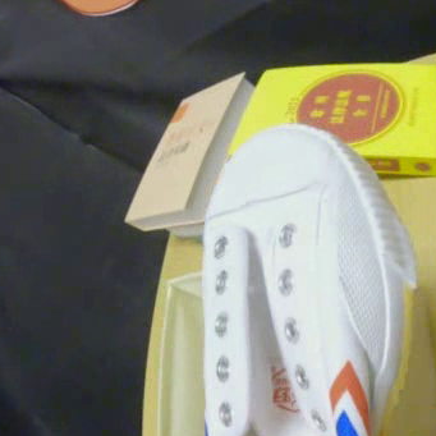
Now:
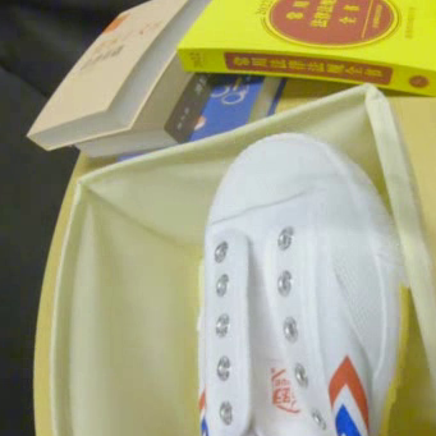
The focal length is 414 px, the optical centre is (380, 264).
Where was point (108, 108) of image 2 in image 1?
[186, 203]
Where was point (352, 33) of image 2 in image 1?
[364, 127]
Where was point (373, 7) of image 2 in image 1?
[382, 93]
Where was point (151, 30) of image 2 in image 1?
[209, 127]
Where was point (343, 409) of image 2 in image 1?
moved
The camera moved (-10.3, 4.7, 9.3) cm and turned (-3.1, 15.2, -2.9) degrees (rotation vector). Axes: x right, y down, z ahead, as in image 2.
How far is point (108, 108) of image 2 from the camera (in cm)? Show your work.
Match in image 1: (186, 203)
Lens distortion: too large to triangulate
Depth ~ 31.1 cm
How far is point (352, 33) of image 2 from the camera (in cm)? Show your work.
Match in image 1: (364, 127)
Lens distortion: too large to triangulate
Depth ~ 34.7 cm
